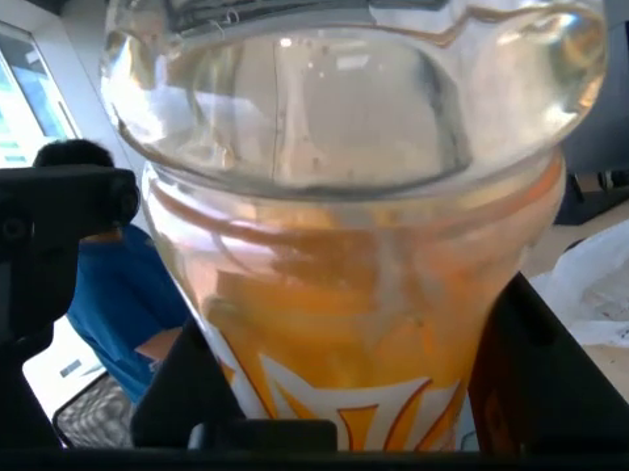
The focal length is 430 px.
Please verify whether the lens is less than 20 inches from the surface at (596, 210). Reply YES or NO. NO
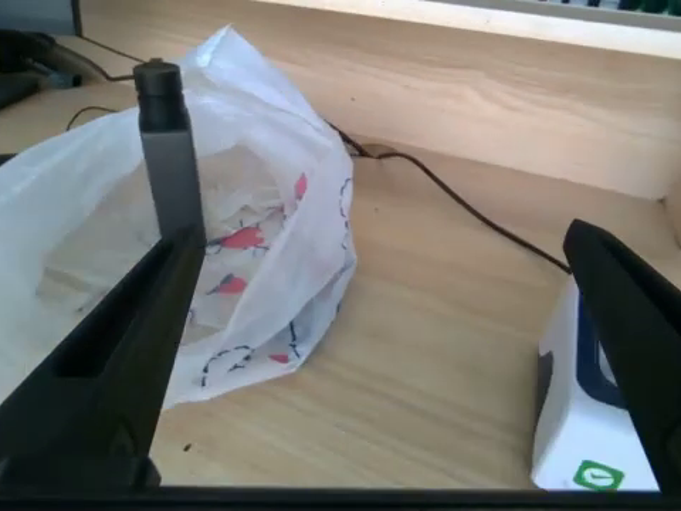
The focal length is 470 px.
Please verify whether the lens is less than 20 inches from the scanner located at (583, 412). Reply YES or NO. YES
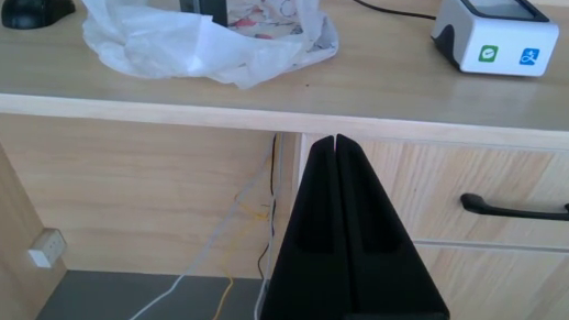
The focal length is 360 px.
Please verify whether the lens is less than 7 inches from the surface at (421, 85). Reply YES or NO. NO
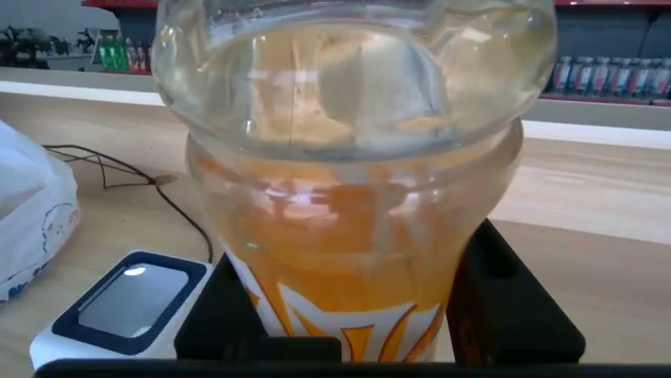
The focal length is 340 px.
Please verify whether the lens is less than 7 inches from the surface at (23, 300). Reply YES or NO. NO
